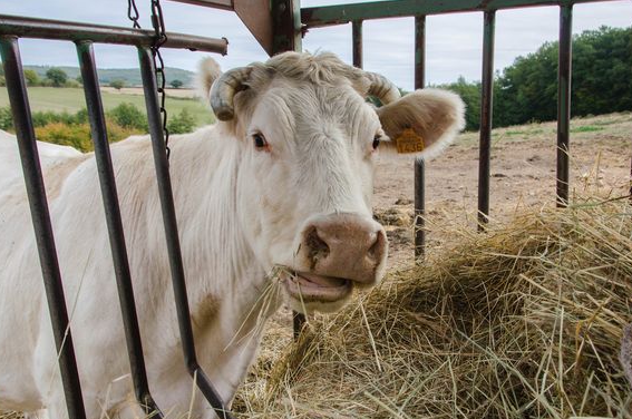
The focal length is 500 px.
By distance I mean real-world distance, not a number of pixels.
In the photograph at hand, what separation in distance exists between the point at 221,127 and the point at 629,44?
1386 inches

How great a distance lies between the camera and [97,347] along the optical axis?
2.08 m

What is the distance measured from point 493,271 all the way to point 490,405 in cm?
75

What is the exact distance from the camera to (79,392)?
1.58m

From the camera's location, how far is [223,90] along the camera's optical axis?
6.33 ft

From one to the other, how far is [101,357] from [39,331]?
0.40 meters

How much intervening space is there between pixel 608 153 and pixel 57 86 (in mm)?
12315

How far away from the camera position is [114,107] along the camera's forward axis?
12363mm

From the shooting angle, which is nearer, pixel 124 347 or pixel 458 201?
pixel 124 347

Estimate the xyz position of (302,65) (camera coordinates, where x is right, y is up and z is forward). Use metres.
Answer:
(-0.05, 0.60, 2.08)

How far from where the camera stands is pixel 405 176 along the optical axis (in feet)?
36.7

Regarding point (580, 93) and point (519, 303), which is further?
point (580, 93)

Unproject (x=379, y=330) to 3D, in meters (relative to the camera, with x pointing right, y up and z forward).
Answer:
(0.27, -0.51, 2.10)

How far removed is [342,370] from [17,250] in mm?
1690

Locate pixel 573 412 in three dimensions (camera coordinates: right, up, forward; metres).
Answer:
(0.57, -0.45, 1.07)

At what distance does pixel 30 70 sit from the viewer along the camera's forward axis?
31.4ft

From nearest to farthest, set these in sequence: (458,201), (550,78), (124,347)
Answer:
(124,347) < (458,201) < (550,78)

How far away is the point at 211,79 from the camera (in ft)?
7.29

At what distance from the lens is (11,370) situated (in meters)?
2.48

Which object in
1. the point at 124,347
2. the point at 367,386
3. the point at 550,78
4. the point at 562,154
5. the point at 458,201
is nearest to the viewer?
the point at 367,386

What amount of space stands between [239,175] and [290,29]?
40.7 inches

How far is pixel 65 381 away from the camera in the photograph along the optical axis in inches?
61.1
